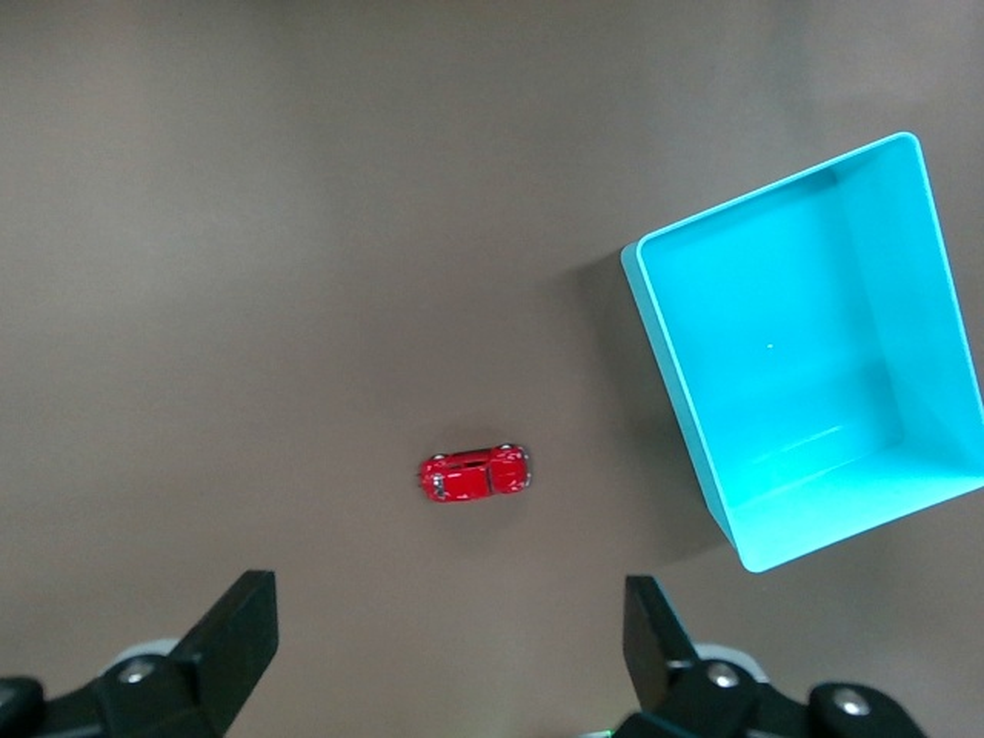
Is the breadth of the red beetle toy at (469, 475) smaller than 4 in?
Yes
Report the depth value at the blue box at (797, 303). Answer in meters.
0.519
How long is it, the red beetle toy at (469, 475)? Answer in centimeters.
9.1
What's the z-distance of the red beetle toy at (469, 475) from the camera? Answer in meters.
0.493
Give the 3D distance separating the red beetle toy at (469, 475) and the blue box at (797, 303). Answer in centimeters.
32.2
